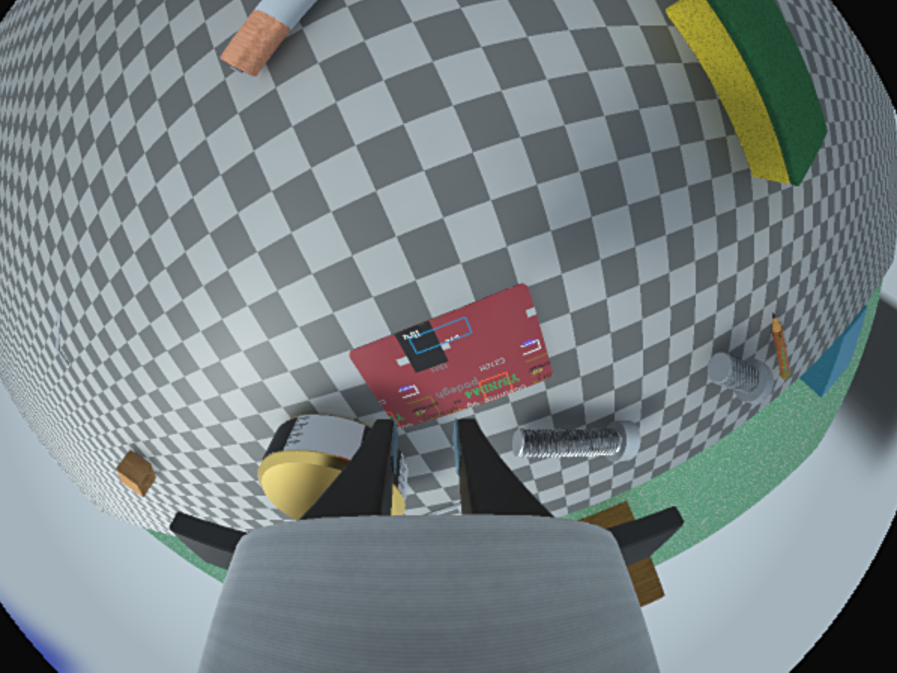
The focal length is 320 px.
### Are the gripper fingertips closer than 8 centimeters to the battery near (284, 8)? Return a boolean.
False

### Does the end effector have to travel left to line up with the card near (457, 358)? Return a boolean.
False

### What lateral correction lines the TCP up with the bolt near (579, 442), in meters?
0.083 right

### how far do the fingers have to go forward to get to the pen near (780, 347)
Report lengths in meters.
0.039

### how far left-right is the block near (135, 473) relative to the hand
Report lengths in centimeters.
28.0 left

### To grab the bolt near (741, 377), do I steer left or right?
right

